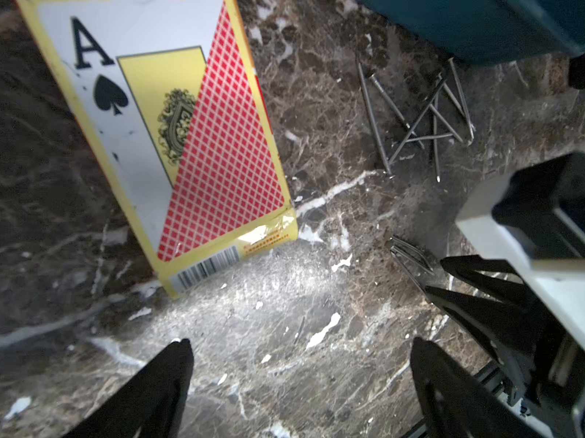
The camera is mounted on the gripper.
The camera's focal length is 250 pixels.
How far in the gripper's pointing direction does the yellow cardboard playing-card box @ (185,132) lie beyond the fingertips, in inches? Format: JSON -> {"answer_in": 1.4}
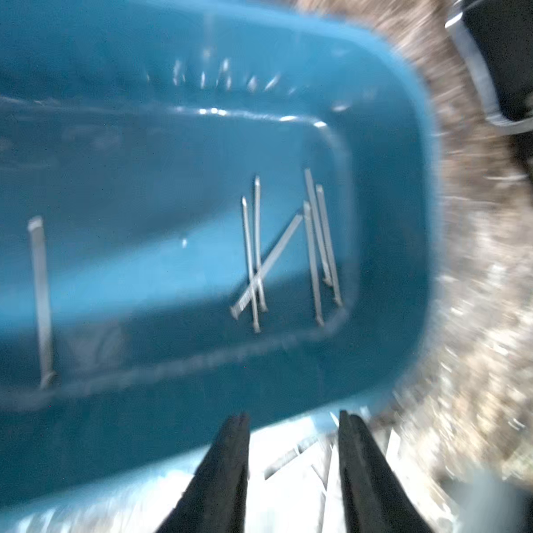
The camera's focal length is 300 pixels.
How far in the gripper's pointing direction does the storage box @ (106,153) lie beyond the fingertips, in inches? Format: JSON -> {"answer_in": 3.9}
